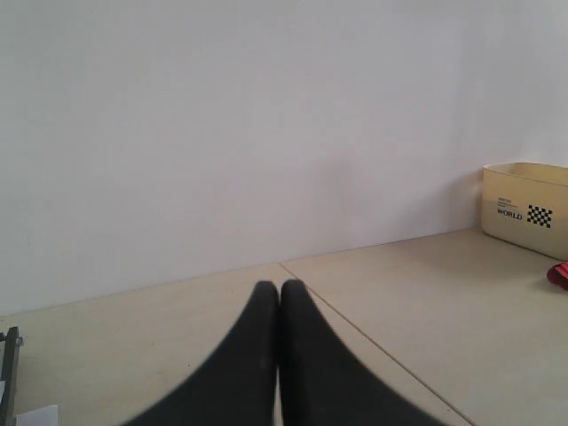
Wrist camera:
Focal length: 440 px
Q: I'm wondering how far the spot at 44,135 is from the spot at 524,221. Measure in centimetres. Tell me briefly.
A: About 83.8 centimeters, straight-line.
Q: depth check: the spot at 44,135 vs the spot at 524,221, which is farther
Answer in a sentence.
A: The more distant is the spot at 524,221.
Q: What's the straight distance from the spot at 230,77 over to the spot at 565,218? Measure in centimetres. Tell me briefly.
A: Around 63.0 centimeters.
Q: The spot at 149,130 or the spot at 250,246, which one's closer? Answer in a sentence.
A: The spot at 149,130 is in front.
Q: how much further back is the spot at 565,218 compared to the spot at 230,77
Measure in centimetres. Answer in a sentence.
A: That's about 11.7 centimeters.
Q: What's the depth to the spot at 355,253? Measure in centimetres. Tell me briefly.
A: Approximately 83.0 centimeters.
